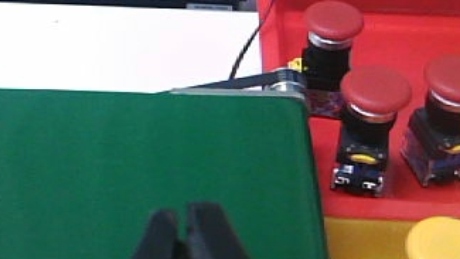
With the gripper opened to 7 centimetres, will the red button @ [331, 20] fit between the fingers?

Yes

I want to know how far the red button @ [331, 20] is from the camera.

The camera is 17.1 inches from the red button @ [331, 20].

